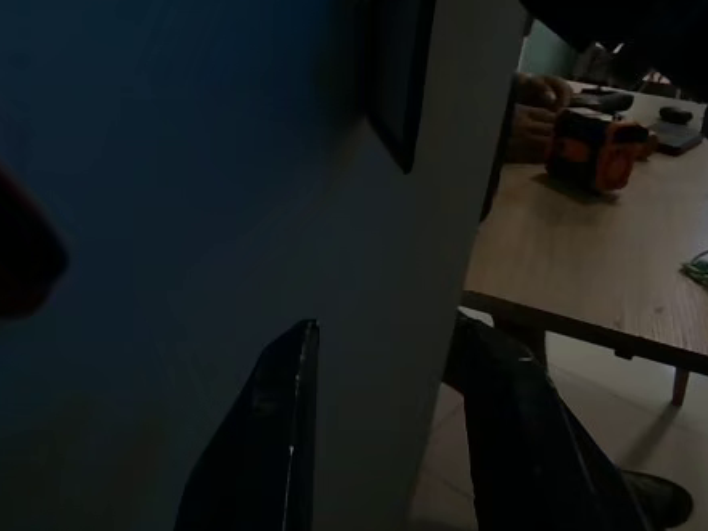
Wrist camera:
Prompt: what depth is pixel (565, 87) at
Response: Maybe 86.3 cm.

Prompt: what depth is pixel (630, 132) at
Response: Maybe 81.3 cm.

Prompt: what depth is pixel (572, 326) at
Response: Maybe 59.0 cm.

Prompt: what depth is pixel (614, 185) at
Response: Maybe 83.1 cm.

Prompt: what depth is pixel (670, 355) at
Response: Maybe 57.0 cm.

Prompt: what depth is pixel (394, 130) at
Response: Maybe 24.0 cm.

